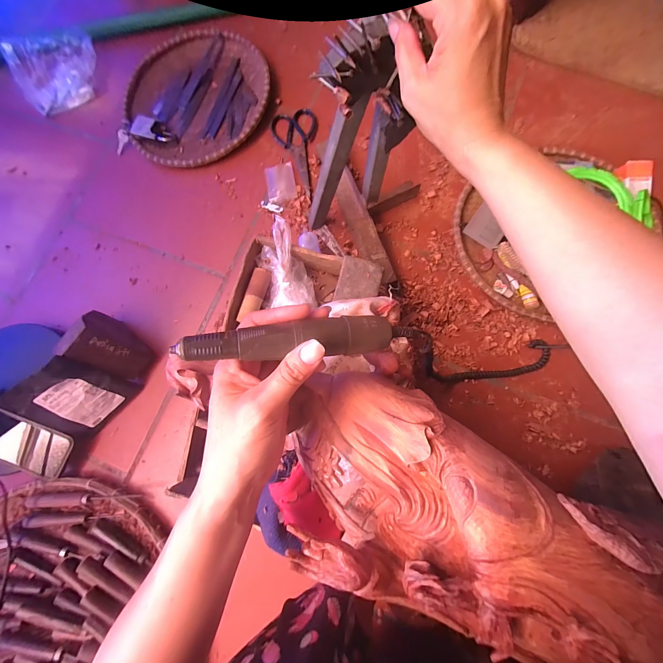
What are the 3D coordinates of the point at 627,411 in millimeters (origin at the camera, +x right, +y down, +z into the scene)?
(170, 46, 166)

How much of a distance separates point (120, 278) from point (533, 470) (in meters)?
0.83

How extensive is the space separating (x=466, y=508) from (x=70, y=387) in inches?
23.03

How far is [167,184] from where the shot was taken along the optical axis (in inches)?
24.02

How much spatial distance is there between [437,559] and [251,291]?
396 millimetres

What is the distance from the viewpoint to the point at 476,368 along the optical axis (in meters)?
0.50

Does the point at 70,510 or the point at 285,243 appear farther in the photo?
the point at 70,510

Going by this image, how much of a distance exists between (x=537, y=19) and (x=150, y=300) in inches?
38.77

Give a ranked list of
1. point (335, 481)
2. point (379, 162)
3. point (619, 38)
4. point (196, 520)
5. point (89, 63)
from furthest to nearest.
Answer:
point (89, 63)
point (619, 38)
point (379, 162)
point (335, 481)
point (196, 520)

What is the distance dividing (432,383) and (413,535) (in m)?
0.31

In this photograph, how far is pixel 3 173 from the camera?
641 mm

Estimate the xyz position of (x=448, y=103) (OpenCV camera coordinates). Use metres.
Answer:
(0.082, -0.160, 0.202)

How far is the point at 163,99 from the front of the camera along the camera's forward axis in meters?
0.65

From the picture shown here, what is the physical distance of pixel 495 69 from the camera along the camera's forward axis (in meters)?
0.19

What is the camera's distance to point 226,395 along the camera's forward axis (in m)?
0.19

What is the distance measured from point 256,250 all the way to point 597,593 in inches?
20.10

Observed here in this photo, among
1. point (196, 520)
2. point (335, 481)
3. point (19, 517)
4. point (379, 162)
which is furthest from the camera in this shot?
point (19, 517)

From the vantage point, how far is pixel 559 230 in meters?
0.18

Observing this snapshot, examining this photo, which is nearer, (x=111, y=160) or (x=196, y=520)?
(x=196, y=520)

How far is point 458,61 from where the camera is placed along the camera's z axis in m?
0.19

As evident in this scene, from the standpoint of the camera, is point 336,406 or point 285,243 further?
point 285,243

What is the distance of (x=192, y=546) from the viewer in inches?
7.55

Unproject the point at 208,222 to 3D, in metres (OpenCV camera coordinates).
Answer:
(-0.254, -0.224, 0.595)
